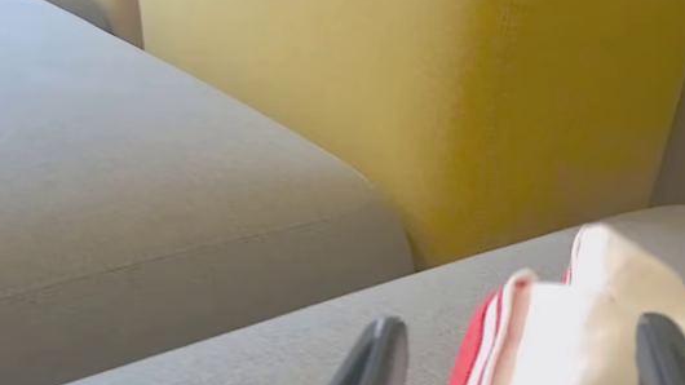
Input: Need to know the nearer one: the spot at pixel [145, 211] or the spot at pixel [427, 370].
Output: I'd say the spot at pixel [427, 370].
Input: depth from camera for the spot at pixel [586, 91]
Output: It's about 61.9 centimeters away.
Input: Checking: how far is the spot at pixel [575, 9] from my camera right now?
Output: Somewhere near 58.3 centimeters.
